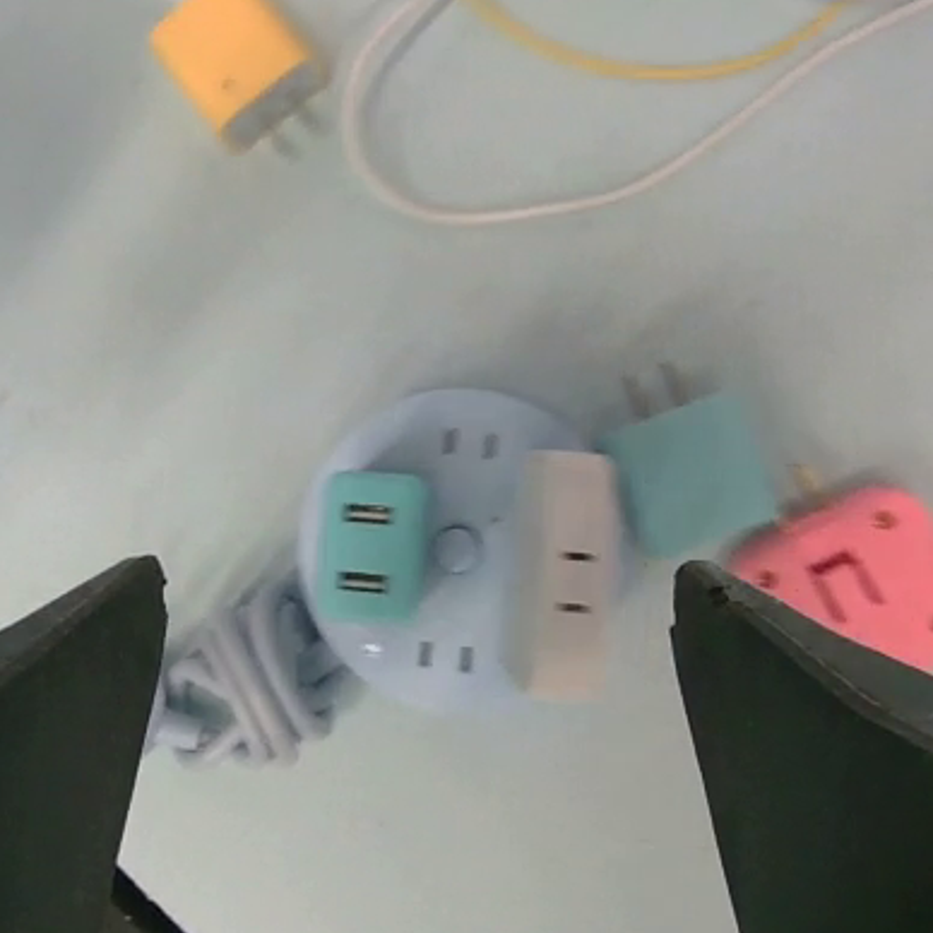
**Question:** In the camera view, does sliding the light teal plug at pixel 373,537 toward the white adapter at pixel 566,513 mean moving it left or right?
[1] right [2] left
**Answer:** 1

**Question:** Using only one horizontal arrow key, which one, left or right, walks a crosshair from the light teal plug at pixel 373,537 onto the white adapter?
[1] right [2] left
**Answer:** 1

